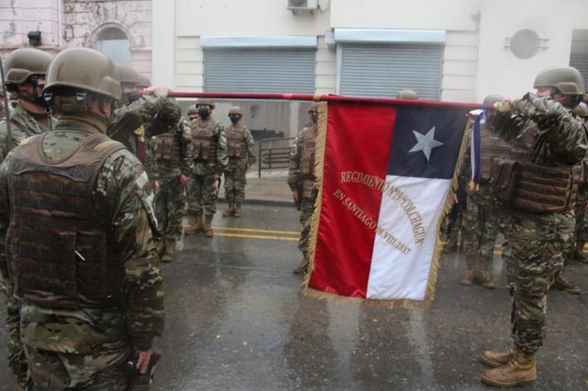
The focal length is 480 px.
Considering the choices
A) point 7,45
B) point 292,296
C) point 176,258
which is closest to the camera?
point 292,296

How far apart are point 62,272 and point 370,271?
2.01 metres

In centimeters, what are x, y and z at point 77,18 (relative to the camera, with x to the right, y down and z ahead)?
(-714, -584, 1567)

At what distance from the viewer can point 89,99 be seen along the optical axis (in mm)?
2180

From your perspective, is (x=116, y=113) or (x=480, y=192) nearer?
(x=116, y=113)

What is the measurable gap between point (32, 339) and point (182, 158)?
14.4 ft

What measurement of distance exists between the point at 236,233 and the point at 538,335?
5.14m

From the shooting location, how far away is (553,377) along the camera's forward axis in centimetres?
362

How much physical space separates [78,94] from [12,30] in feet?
53.9

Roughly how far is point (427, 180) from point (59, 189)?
2.27 meters

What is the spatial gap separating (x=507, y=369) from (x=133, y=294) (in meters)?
2.81

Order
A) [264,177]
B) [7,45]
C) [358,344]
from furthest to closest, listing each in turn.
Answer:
[7,45] → [264,177] → [358,344]

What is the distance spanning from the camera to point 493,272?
6062 millimetres

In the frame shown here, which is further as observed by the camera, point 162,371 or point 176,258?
point 176,258

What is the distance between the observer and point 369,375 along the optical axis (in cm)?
359

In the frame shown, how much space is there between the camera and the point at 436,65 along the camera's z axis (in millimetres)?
13328

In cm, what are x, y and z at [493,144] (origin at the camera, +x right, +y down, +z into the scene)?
(250, -64, 593)

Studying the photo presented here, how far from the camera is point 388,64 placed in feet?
44.7

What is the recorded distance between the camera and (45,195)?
2.04 meters

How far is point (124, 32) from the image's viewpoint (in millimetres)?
15531

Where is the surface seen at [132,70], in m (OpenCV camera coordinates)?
(-1.77, -1.36, 5.19)

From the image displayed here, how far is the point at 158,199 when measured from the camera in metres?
6.24

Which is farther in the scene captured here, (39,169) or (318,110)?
(318,110)
